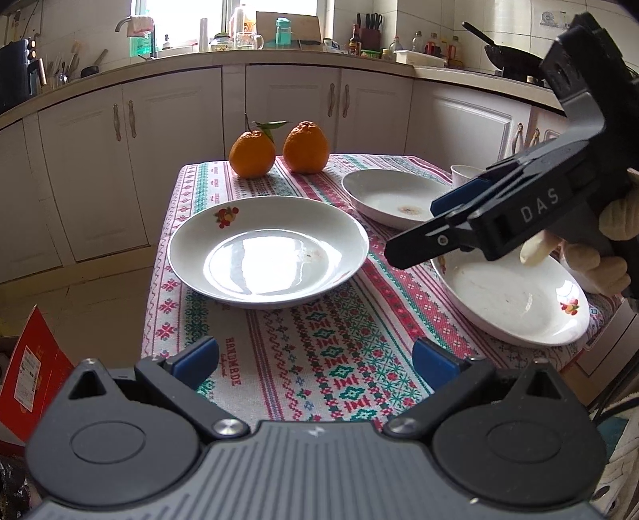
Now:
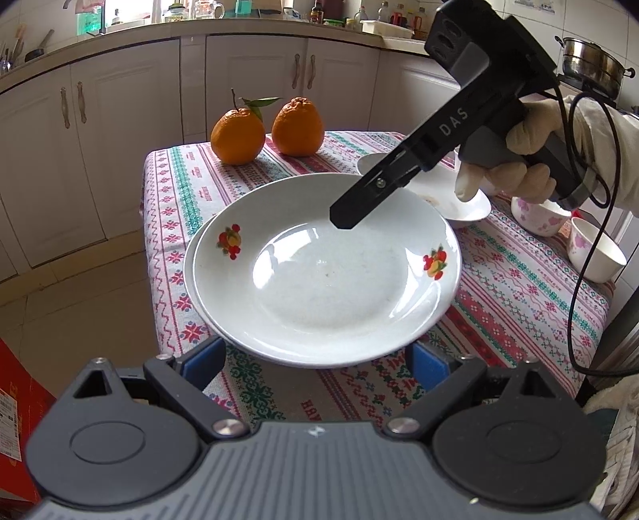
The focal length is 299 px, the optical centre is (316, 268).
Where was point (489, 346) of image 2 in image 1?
[422, 329]
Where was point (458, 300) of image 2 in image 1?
[405, 289]
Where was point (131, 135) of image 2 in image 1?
[177, 152]
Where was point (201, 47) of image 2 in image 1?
[242, 76]
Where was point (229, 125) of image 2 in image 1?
[243, 145]
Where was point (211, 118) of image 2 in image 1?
hidden
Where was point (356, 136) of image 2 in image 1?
[369, 158]
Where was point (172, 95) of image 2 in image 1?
[215, 119]
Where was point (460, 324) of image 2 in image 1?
[397, 307]
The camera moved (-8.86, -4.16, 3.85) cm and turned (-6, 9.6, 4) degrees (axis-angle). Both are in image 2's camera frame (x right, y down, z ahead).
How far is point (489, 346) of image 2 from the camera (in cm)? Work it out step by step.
Same point in image 1: (422, 329)
Lens distortion: too large to triangulate
Estimated depth ~ 20.2 cm
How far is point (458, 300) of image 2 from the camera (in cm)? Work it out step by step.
Same point in image 1: (405, 289)
Lens distortion: too large to triangulate
Estimated depth ~ 23.7 cm
